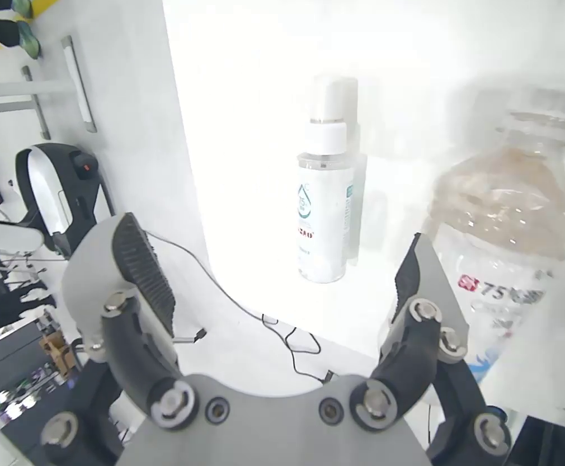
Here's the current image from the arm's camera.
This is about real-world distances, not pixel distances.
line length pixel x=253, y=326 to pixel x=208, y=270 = 1.2 feet
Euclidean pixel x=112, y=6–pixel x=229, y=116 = 4.5 feet
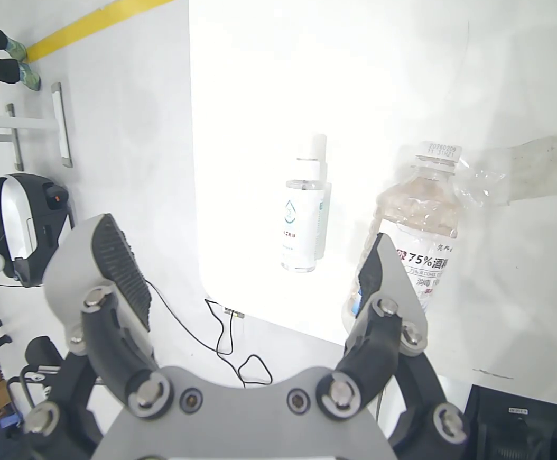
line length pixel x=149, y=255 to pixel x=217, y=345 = 1.9 feet
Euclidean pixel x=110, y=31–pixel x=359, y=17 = 4.7 feet
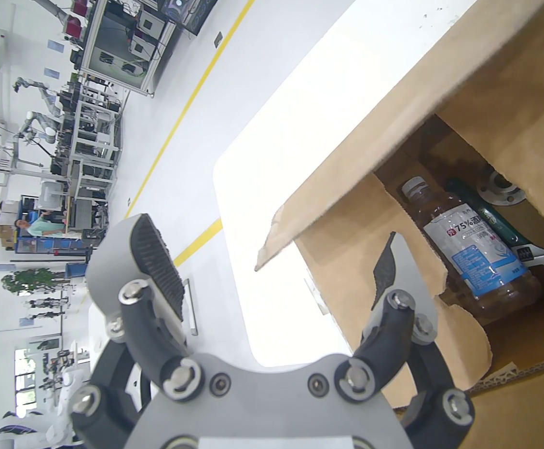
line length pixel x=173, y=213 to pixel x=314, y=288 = 7.4 feet
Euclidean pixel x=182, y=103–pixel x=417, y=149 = 8.9 feet
